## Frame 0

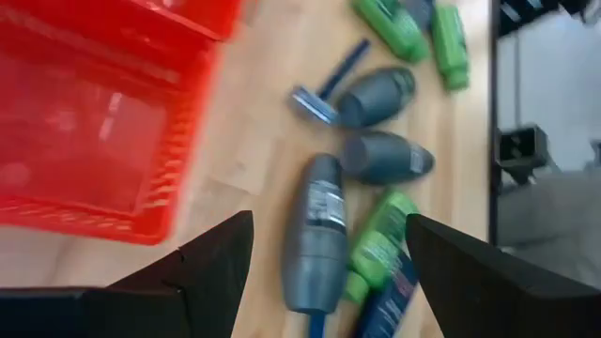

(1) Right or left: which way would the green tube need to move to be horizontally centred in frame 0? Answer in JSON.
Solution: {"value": "left"}
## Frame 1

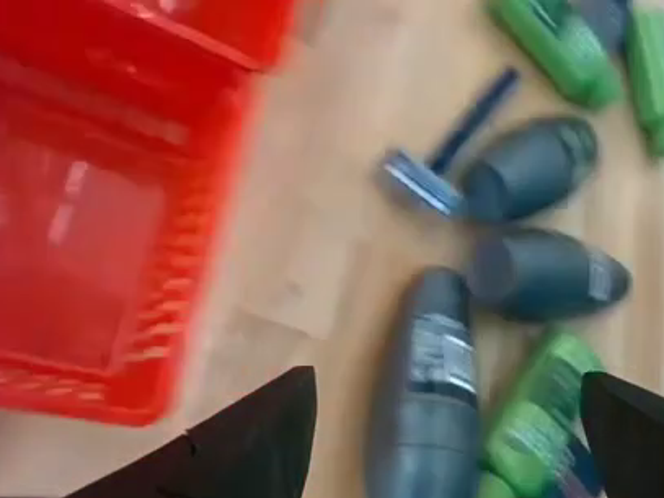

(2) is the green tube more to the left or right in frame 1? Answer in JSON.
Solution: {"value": "right"}
